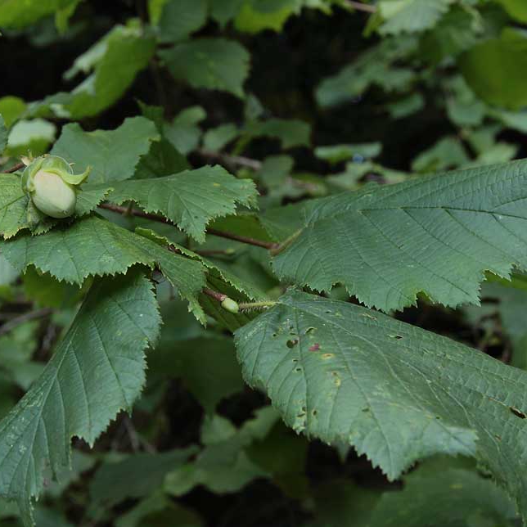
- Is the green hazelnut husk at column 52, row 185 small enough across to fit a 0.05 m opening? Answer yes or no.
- Yes
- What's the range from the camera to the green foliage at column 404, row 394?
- 28.1 cm
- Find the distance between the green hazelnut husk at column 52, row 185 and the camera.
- 31.5 cm
